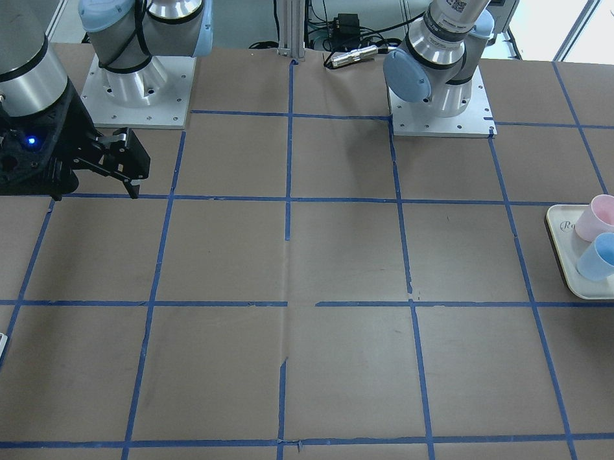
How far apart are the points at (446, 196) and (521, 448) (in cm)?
50.6
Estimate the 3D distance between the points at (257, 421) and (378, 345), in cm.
24.7
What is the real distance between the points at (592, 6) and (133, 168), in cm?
193.9
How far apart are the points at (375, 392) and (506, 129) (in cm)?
71.5
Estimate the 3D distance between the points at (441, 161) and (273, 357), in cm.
58.3
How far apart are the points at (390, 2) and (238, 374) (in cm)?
225.7
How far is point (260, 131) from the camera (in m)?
1.059
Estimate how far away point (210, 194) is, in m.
0.968
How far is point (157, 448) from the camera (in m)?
0.719
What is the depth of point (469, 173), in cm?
103.1
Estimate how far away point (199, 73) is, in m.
1.154
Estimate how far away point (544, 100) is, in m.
1.157
